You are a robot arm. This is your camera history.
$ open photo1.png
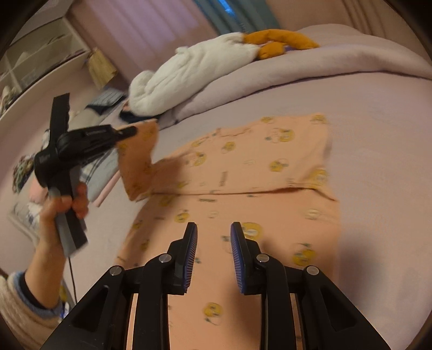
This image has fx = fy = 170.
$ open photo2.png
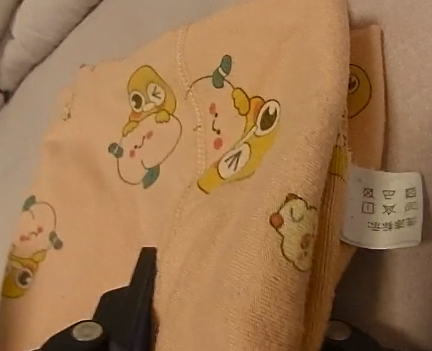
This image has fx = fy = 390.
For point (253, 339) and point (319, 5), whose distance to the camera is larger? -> point (319, 5)
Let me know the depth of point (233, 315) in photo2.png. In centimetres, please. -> approximately 7.3 cm
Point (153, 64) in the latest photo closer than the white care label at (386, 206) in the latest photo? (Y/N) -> N
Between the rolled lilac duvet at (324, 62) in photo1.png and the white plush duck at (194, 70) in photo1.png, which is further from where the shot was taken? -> the white plush duck
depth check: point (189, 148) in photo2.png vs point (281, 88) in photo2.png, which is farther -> point (189, 148) in photo2.png
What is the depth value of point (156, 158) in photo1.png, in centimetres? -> approximately 49.7 cm
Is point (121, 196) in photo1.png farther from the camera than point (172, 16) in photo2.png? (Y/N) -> Y
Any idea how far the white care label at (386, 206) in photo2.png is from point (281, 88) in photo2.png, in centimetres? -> approximately 4.3 cm
